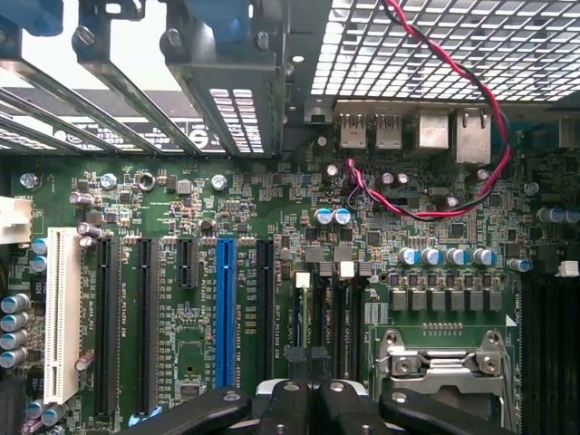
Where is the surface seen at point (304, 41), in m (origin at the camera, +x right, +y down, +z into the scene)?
(0.005, -0.055, 0.107)

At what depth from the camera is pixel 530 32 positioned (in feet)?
0.337

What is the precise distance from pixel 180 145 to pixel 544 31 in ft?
0.470

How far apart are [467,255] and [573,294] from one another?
0.200 feet

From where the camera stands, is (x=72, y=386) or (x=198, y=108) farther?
(x=72, y=386)

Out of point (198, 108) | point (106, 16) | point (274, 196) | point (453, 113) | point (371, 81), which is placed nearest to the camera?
point (106, 16)

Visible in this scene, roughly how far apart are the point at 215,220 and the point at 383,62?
0.113 meters

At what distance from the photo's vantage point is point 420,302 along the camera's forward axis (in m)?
0.187

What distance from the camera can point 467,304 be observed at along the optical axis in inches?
7.47

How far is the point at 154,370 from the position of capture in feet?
0.605

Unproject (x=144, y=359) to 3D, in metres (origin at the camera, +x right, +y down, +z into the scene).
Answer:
(-0.074, 0.071, 0.182)

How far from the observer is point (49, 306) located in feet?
0.565

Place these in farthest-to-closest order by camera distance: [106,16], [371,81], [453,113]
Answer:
[453,113], [371,81], [106,16]

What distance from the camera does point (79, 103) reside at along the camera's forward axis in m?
0.115

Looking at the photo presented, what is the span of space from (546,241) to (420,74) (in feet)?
0.428

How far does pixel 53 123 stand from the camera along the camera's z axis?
0.447ft

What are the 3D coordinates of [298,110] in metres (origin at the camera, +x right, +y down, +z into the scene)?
(0.004, -0.053, 0.169)

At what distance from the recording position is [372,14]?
9.4 cm

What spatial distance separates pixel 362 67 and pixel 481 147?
0.252ft

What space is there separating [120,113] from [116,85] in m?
0.030

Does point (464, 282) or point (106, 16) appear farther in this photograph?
point (464, 282)

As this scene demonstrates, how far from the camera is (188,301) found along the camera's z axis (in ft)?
0.620
